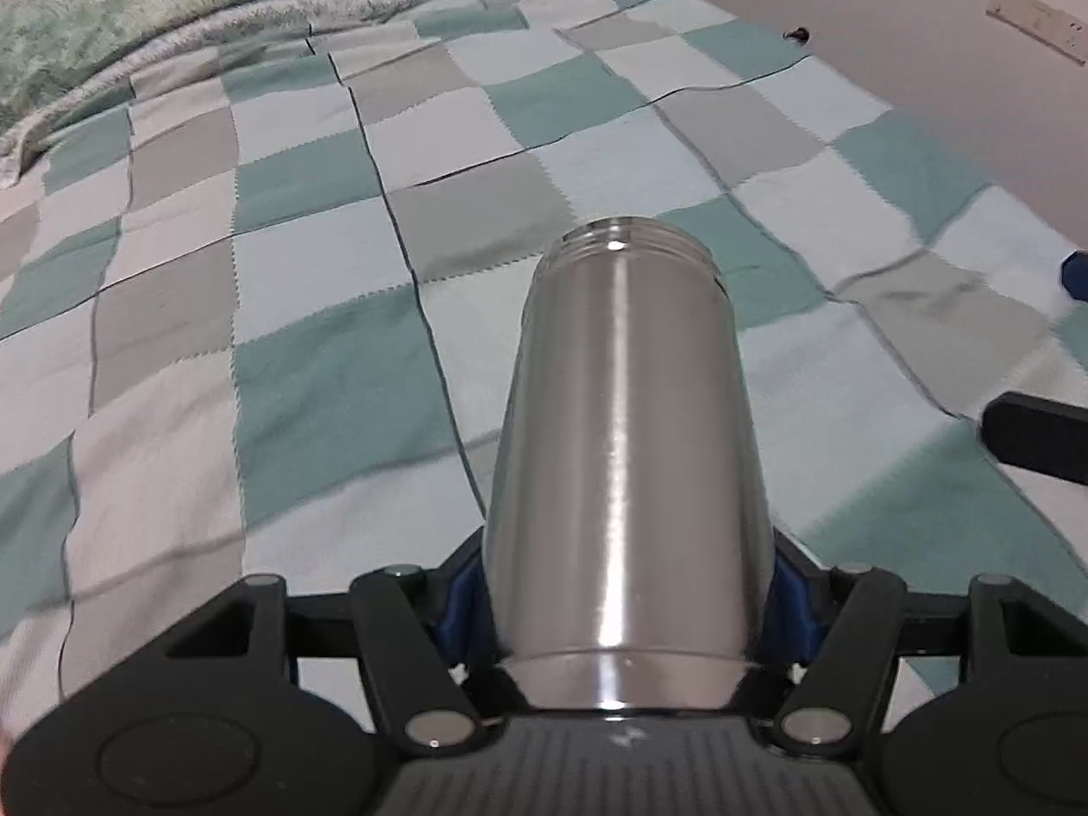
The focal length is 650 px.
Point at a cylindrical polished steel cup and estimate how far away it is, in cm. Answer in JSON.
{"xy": [625, 489], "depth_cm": 11.0}
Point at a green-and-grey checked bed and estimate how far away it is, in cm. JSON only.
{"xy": [306, 393], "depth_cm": 26.7}
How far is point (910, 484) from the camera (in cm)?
25.0
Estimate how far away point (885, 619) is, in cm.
8.2
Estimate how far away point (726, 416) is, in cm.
12.8
